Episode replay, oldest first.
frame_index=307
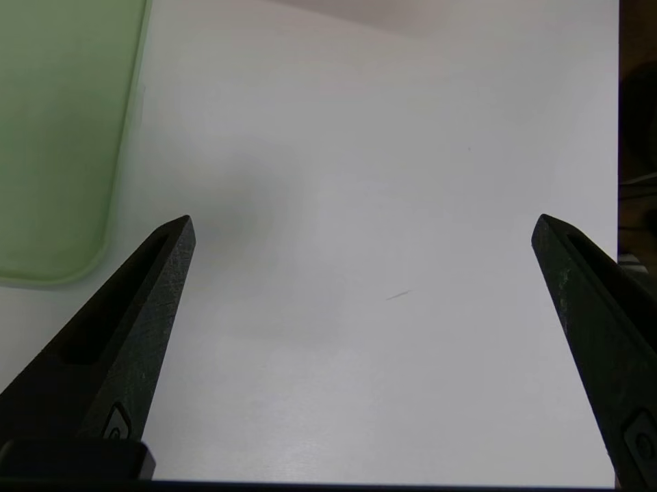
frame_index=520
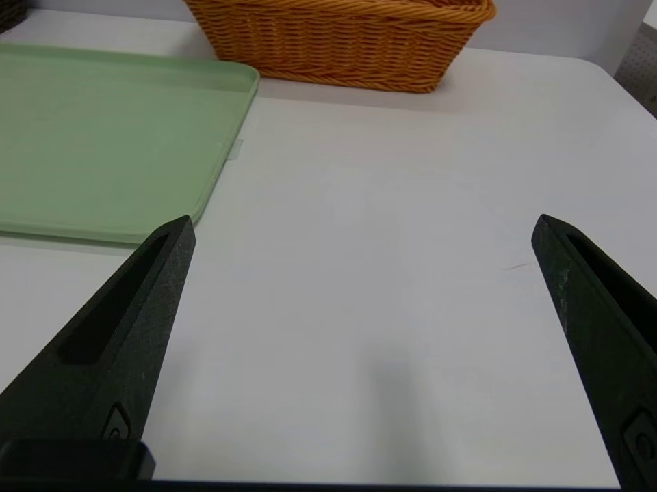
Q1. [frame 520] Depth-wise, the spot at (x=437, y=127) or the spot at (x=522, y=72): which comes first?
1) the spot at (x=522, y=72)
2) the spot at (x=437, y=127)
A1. 2)

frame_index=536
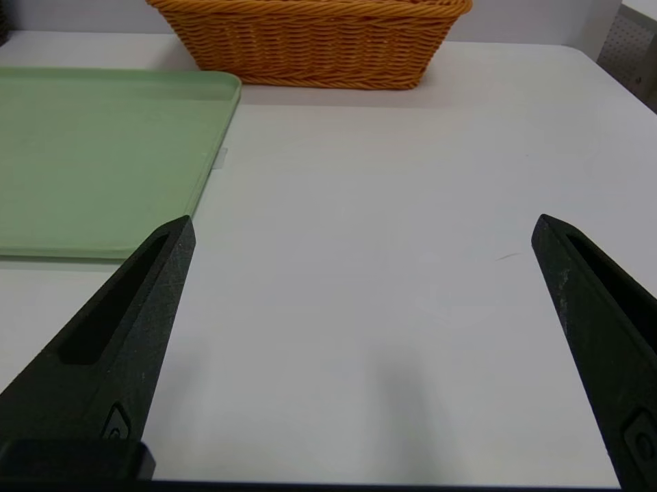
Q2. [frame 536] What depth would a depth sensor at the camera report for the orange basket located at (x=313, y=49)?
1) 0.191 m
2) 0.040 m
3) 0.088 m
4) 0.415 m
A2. 4)

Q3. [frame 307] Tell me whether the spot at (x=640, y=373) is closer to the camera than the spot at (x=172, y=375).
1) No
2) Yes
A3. 2)

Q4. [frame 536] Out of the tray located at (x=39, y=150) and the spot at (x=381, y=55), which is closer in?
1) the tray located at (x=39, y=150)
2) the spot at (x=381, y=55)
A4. 1)

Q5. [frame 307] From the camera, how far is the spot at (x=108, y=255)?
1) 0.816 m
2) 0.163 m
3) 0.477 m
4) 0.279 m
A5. 4)

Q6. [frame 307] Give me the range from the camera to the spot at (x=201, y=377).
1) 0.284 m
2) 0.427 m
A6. 1)

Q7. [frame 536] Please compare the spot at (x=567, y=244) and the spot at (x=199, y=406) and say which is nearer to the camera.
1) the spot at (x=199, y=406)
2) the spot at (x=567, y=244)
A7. 2)

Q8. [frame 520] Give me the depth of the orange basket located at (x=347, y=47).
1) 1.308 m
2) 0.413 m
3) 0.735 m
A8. 2)

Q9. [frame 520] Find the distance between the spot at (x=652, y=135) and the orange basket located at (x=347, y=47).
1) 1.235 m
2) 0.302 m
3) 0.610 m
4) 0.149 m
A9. 2)

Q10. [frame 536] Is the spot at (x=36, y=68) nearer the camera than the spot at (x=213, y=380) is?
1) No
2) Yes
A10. 1)

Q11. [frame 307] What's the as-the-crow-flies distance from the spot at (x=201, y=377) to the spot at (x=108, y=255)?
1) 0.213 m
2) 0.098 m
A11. 2)

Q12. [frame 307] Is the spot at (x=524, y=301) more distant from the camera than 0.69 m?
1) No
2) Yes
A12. 1)

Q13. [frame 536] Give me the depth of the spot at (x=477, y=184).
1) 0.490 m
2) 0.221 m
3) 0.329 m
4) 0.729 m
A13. 3)

